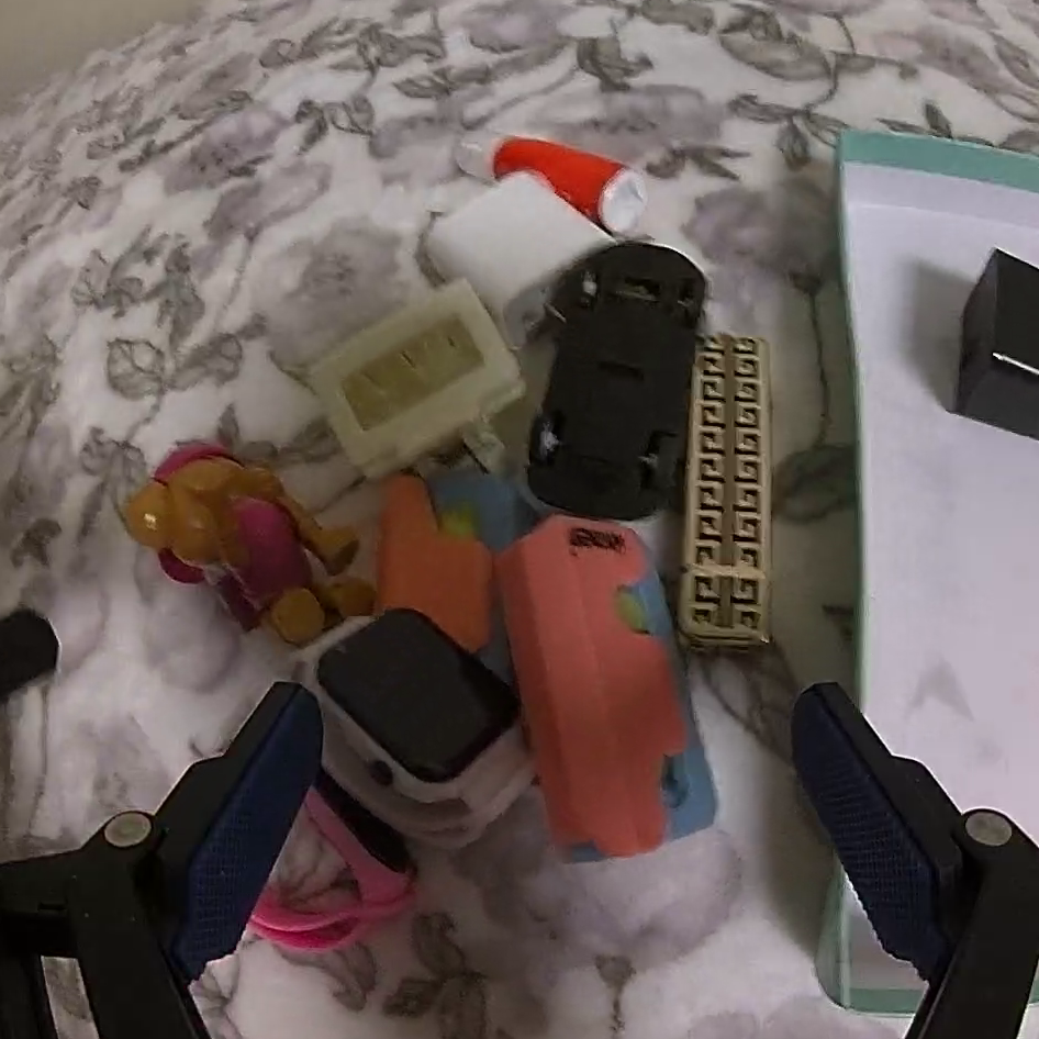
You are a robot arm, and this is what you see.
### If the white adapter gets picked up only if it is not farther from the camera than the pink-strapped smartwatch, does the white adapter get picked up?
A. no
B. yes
A. no

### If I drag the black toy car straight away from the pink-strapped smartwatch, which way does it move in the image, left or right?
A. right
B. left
A. right

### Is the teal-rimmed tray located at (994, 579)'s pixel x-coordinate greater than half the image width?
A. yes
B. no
A. yes

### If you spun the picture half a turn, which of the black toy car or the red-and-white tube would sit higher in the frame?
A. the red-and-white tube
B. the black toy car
B. the black toy car

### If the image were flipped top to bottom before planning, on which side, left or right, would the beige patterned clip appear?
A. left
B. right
B. right

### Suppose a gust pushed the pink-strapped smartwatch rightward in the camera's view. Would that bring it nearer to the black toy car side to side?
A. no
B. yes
B. yes

